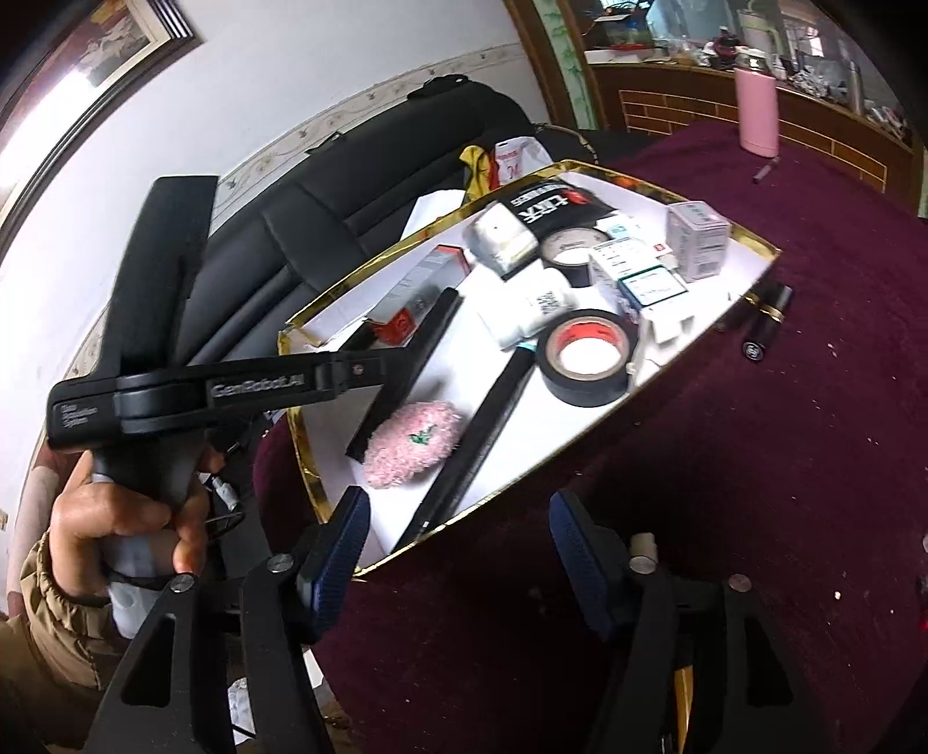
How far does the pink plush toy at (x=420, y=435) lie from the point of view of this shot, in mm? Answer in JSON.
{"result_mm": 174}
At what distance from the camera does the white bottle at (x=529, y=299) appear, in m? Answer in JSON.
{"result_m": 0.203}
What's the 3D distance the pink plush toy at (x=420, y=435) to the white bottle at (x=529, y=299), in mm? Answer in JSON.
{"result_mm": 103}
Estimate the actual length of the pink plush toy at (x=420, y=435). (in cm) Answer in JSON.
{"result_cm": 5.6}
